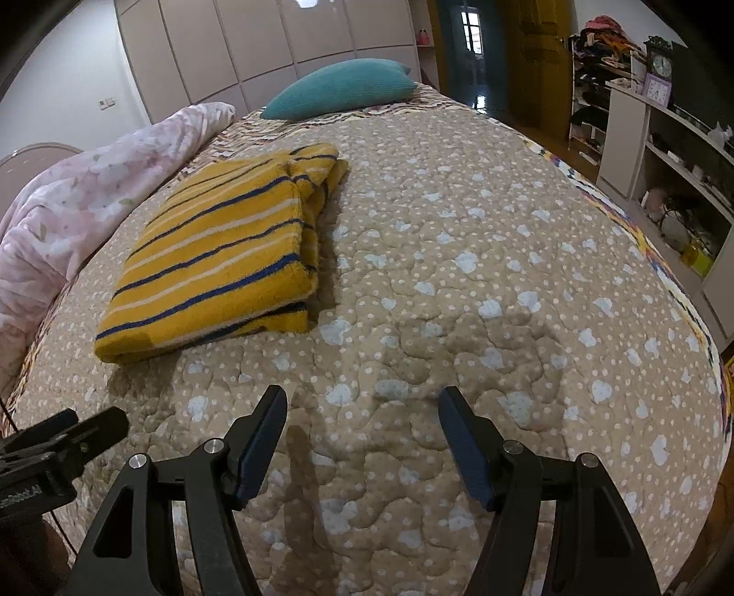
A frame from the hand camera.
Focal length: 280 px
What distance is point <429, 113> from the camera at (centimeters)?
Point <429, 113> sits about 44.3 centimeters away.

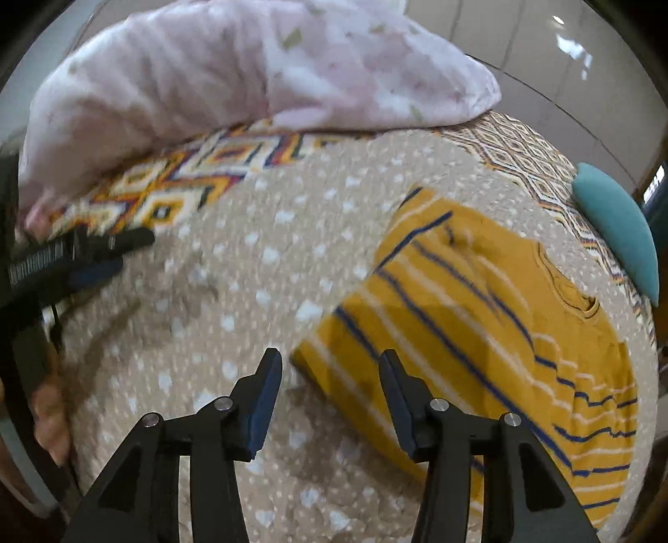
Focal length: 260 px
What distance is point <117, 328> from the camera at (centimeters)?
Point <117, 328> sits about 15.5 centimeters away.

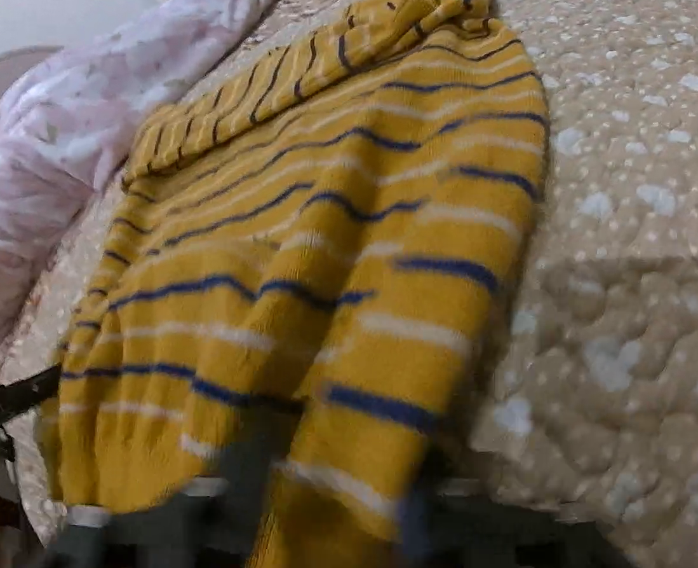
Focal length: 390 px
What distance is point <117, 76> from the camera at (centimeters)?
Point <117, 76> sits about 58.3 centimeters away.

